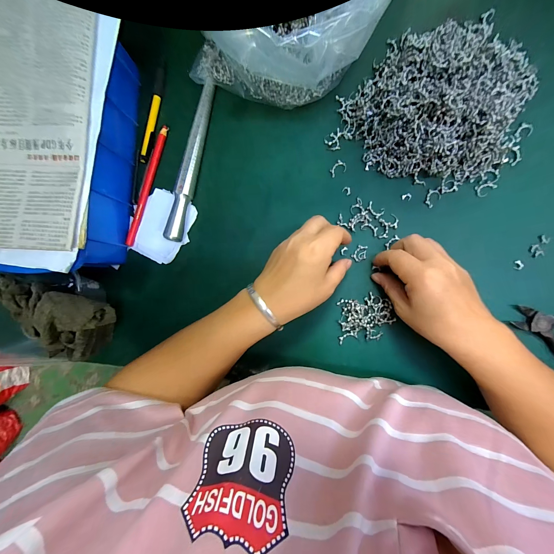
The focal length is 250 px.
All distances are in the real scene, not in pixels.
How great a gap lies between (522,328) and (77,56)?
0.537m

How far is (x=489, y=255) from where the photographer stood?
295 millimetres

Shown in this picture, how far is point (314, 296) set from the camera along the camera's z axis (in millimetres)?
235

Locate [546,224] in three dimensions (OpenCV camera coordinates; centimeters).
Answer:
(30.5, -5.9, 28.2)

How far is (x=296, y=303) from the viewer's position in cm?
22.9

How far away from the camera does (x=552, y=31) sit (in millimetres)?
292

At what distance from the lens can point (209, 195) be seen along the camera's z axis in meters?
0.328

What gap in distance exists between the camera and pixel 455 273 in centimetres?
23.0

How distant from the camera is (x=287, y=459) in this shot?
151mm

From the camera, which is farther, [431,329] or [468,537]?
[431,329]

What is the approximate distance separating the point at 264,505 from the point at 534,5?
0.566 meters

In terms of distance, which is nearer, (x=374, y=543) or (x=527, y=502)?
(x=374, y=543)

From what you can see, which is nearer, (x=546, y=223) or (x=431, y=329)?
(x=431, y=329)

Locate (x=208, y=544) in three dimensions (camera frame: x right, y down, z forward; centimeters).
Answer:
(-3.0, 11.5, 10.8)

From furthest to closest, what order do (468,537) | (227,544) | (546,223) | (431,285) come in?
(546,223)
(431,285)
(468,537)
(227,544)

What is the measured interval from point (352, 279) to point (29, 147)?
36.4 cm

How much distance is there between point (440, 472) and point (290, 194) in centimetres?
28.8

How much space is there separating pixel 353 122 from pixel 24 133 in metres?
0.351

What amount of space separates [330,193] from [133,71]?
0.977ft

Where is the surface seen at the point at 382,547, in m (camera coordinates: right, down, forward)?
(0.051, 0.131, 0.121)

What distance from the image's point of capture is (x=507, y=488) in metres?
0.150

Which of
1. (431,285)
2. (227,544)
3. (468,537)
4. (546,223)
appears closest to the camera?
(227,544)

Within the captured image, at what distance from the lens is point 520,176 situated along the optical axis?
28.6 cm
